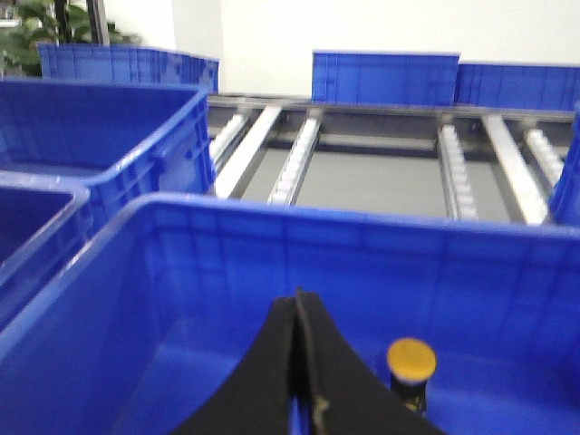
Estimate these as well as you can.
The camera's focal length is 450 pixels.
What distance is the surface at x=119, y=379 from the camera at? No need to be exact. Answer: 40cm
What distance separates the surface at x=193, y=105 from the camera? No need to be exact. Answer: 64cm
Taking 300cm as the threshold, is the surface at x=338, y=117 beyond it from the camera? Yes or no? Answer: No
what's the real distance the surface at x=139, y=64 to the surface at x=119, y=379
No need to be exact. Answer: 129cm
